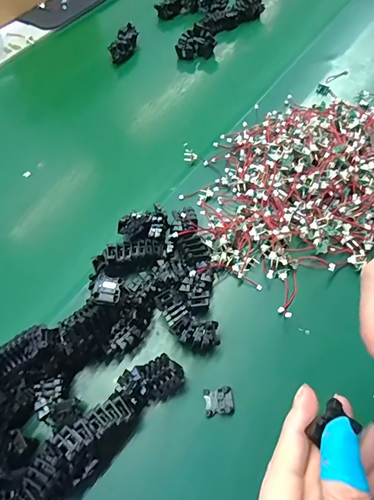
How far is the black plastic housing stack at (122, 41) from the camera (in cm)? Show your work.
Endpoints: (135, 28), (112, 63)
Actual size ≈ 6.6 cm
Size in the image = √((135 - 112)² + (63 - 28)²) = 42 px
Focal length ≈ 360 px
Distance from the camera = focal length × actual size / size in the image = 360 × 6.6 / 42 = 56.6 cm
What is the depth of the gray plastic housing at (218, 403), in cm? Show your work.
Endpoints: (204, 403), (234, 399)
Actual size ≈ 2.4 cm
Size in the image = √((234 - 204)² + (403 - 399)²) = 30 px
Distance from the camera = focal length × actual size / size in the image = 360 × 2.4 / 30 = 28.8 cm
